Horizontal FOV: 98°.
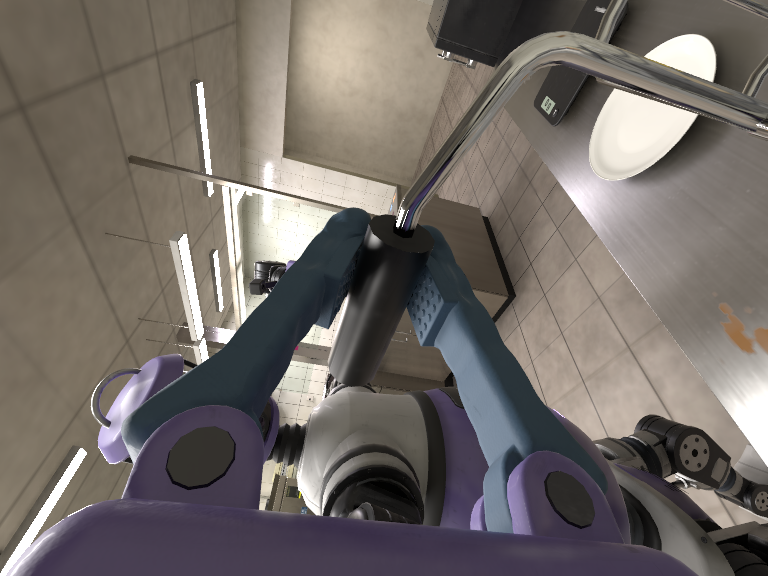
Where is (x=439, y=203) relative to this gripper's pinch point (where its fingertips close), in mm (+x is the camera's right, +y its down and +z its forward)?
(494, -736, 2856)

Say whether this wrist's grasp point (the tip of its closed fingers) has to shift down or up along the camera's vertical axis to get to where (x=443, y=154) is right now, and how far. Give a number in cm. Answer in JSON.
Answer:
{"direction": "up", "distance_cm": 1.9}

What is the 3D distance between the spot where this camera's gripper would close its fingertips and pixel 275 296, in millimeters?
59

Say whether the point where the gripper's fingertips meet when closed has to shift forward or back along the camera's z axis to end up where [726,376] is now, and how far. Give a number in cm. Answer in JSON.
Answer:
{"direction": "forward", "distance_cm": 22.1}

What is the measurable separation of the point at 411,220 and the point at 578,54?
5.4 cm

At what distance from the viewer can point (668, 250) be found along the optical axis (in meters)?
0.445

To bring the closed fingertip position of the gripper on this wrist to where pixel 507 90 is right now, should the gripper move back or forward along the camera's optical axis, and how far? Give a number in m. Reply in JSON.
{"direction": "back", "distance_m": 0.056}

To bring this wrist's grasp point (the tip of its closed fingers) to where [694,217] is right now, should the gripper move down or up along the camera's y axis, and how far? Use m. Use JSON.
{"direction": "up", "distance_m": 0.073}

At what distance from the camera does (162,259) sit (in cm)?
302.3

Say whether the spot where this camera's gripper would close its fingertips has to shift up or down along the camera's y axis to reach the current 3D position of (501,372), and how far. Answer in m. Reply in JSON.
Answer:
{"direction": "down", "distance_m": 0.037}

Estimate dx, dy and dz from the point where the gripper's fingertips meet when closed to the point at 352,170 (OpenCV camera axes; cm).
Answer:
(-65.1, -241.1, 681.0)

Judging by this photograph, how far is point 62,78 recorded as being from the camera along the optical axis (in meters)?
1.670

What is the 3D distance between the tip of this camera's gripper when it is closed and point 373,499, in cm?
35.8

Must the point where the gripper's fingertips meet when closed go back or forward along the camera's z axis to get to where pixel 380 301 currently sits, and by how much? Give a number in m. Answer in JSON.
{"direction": "back", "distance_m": 0.025}

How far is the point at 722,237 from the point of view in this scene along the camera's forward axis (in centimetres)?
38.6

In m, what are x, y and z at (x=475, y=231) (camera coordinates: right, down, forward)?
(0.766, -0.473, 2.813)

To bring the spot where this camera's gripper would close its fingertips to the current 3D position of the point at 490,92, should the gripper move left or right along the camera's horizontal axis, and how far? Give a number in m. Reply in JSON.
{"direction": "right", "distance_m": 0.025}

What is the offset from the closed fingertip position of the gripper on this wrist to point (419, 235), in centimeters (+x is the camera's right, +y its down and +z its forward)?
(1.1, -0.1, -2.7)
